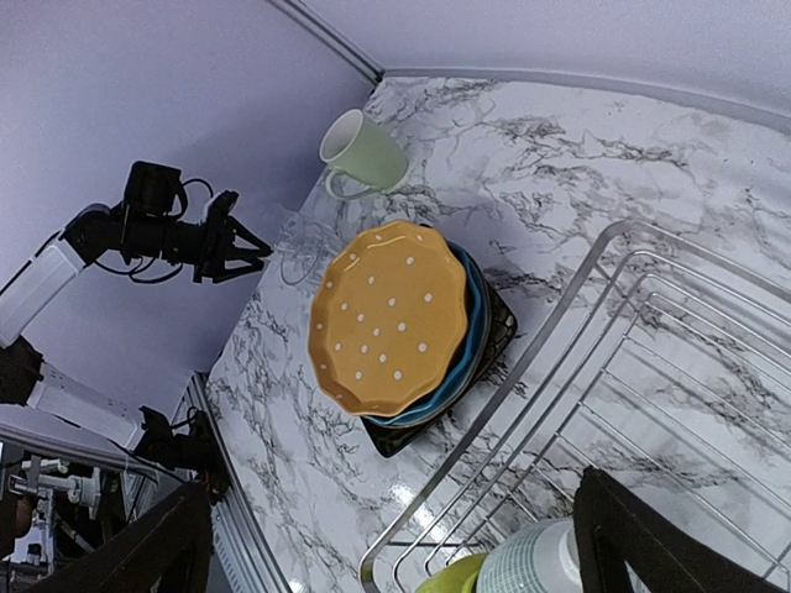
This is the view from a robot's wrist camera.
Input: So in this frame, is the gripper off to the left or the right of the blue plate seen at (471,334)?
Output: left
Input: As pictured, are the gripper fingers to the right or the left of the dark square plate seen at (408,440)?
Output: left
Input: To get to the dark square plate seen at (408,440), does the blue plate seen at (471,334) need to travel up or down in the frame?
Output: down
